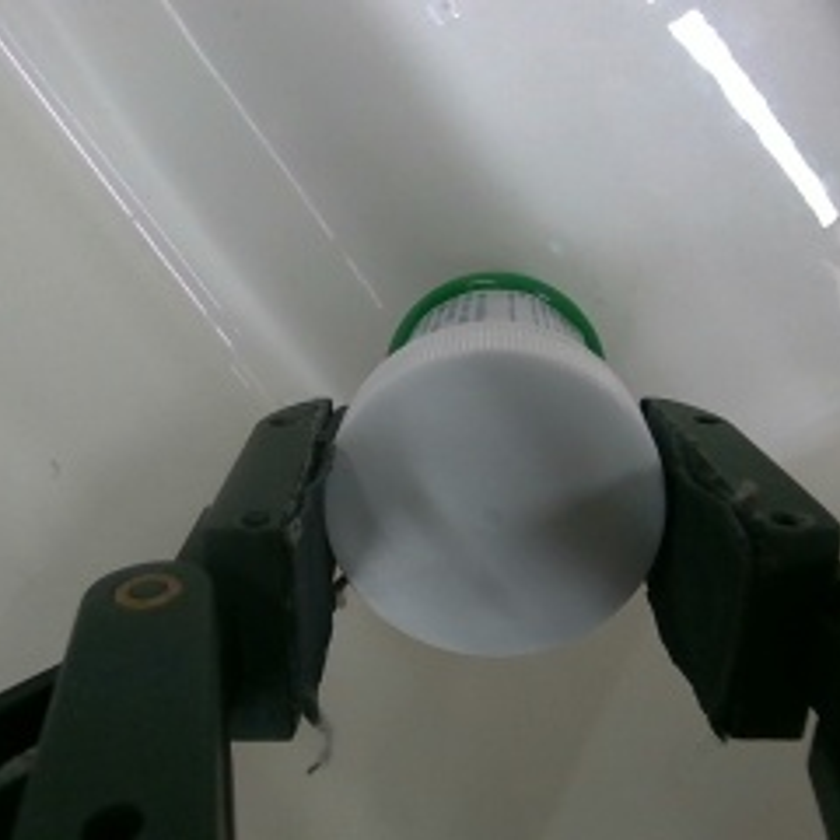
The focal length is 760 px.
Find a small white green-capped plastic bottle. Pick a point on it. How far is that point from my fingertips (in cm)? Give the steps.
Where the fingertips would meet: at (485, 463), depth ~ 11.2 cm
Small white green-capped plastic bottle: at (495, 484), depth ~ 7.9 cm
Forward = object depth - fingertip depth = 7.9 - 11.2 = -3.3 cm
Right of the fingertips ~ -0.2 cm
Down from the fingertips ~ 0.0 cm
Straight-line distance = sqrt(forward**2 + right**2 + down**2) = sqrt((-3.3)**2 + (-0.2)**2 + 0.0**2) = 3.3 cm
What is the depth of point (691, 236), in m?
0.143
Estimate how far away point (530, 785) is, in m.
0.127
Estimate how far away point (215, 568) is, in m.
0.070
